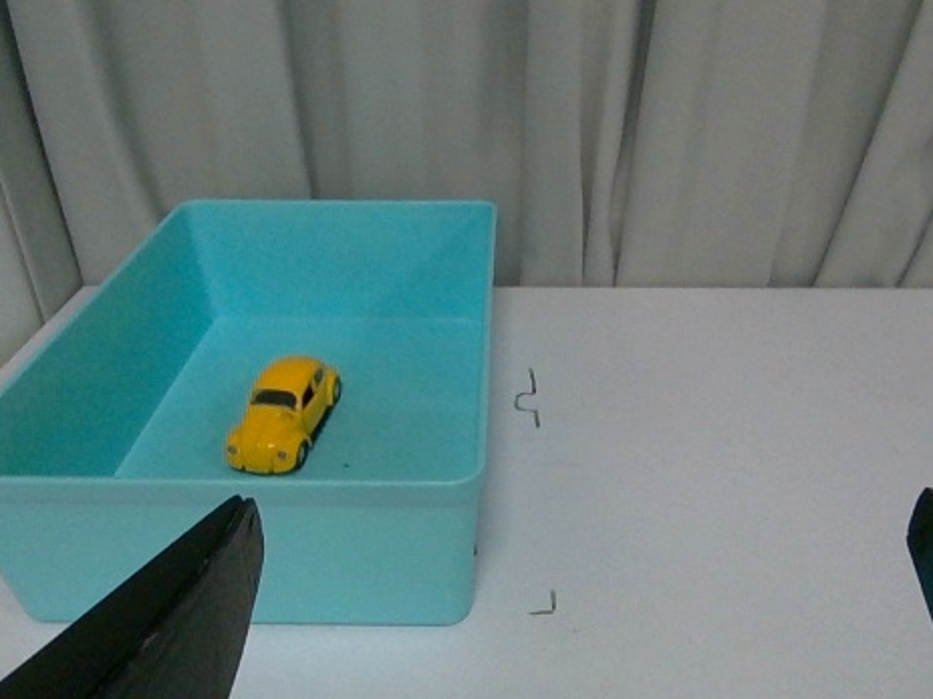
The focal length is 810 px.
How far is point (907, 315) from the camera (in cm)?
68.3
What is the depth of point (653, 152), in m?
0.594
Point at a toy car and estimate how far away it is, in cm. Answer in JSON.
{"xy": [297, 387], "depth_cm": 47.8}
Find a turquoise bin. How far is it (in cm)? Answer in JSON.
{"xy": [91, 462], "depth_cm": 46.1}
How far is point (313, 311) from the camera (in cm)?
63.0
